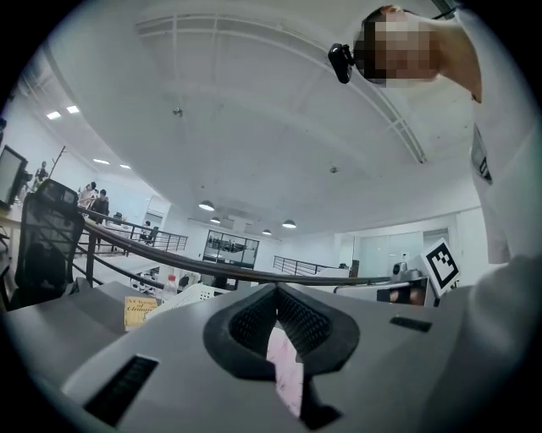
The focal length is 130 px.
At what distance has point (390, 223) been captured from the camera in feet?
8.706

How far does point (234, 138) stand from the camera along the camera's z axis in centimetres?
265.5

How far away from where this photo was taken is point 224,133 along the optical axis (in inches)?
99.83

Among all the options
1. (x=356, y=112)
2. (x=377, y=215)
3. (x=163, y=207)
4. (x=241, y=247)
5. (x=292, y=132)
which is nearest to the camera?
(x=356, y=112)

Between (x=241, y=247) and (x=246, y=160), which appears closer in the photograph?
(x=246, y=160)

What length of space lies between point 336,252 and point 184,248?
7.359 meters

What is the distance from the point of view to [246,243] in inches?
285.63

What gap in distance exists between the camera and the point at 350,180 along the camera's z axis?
317.6 cm

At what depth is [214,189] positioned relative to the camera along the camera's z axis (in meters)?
4.767

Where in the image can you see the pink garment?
(286,367)

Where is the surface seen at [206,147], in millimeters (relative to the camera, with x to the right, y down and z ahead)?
(-1748, -1868, 2939)

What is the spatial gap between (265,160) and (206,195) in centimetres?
358.8

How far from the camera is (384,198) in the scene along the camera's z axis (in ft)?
9.672

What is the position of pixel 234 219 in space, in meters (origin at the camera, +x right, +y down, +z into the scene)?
(-1.951, 0.115, 6.465)

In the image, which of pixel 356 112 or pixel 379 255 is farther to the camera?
pixel 379 255

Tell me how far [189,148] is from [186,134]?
0.496 meters

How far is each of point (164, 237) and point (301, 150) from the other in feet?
18.856

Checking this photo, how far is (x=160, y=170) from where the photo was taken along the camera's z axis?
8.886 feet
